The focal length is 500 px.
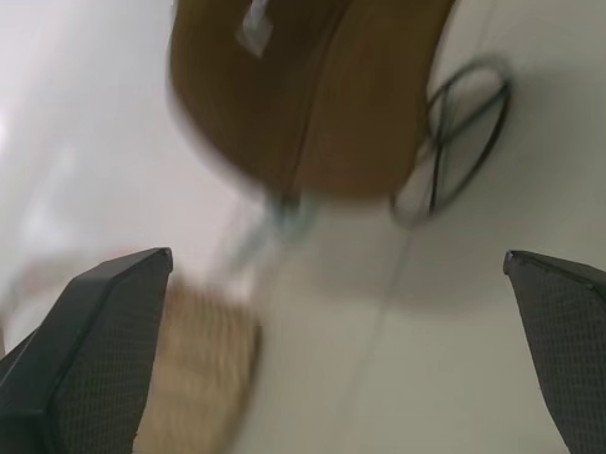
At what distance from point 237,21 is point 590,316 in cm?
29.9

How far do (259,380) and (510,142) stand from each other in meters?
0.31

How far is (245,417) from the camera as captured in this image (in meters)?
0.46

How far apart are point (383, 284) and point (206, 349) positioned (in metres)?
0.22

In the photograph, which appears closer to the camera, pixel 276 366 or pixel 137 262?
pixel 137 262

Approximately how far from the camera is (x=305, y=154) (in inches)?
11.61

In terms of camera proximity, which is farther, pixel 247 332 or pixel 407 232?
pixel 247 332

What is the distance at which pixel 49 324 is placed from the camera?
0.07 m

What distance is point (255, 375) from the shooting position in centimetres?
48.1

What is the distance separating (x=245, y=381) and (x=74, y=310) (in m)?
0.45

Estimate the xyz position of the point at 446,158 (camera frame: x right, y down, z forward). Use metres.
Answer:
(0.097, -0.046, 0.337)

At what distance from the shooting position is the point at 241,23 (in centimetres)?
32.2

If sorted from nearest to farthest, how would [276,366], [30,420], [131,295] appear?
[30,420], [131,295], [276,366]

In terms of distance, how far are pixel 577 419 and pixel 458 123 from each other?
289 mm

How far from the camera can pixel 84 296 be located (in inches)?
2.82

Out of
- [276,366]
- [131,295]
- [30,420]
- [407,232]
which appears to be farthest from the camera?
[276,366]

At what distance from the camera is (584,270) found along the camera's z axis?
0.09 m

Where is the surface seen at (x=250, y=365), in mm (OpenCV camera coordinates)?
(-53, 139, 492)

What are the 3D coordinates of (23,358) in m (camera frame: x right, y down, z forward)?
(-0.036, 0.017, 0.062)

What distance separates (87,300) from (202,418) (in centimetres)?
47.0

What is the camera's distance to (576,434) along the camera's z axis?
8.0 cm

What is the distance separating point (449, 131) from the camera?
348mm
